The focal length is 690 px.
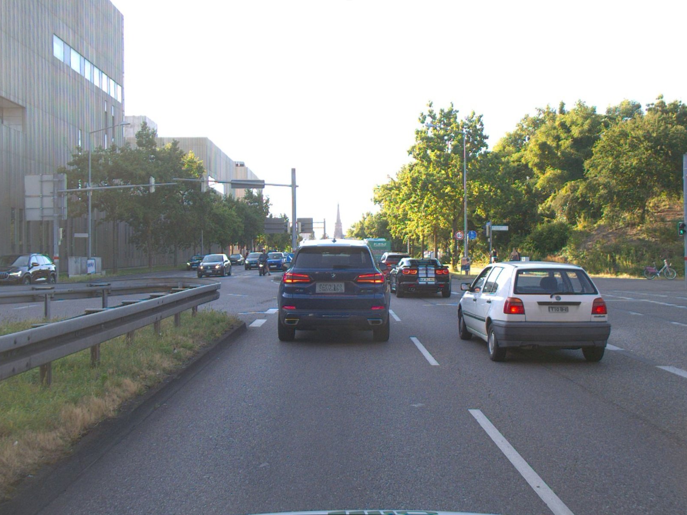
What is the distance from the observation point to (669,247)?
45.2 meters

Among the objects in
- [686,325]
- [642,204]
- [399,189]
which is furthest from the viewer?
[399,189]

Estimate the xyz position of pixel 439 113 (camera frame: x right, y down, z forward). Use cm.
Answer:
(761, -1094, 5495)

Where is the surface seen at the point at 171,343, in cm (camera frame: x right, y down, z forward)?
(-239, 115, 965)

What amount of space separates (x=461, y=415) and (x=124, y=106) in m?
77.7

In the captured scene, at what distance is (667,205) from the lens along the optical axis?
5149 cm

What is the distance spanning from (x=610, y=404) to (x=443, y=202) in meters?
43.9

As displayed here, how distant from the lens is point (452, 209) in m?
53.0

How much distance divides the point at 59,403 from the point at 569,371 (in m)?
6.50

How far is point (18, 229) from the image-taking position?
51.9 metres

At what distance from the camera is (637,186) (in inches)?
1906

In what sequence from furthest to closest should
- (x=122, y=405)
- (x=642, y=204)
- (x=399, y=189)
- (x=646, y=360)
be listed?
(x=399, y=189)
(x=642, y=204)
(x=646, y=360)
(x=122, y=405)

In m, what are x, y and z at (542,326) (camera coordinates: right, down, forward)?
(2.69, 0.89, 9.34)

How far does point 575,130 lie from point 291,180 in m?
32.7

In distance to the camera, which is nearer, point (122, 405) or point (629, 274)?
point (122, 405)

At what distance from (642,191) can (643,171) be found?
4.72 feet

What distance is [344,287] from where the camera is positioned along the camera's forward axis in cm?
1110

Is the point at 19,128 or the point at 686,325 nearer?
the point at 686,325

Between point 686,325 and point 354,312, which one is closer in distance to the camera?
point 354,312

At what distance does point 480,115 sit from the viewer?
50.2m

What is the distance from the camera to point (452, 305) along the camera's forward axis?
20511 millimetres

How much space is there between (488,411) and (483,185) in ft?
140

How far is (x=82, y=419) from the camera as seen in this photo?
18.4ft
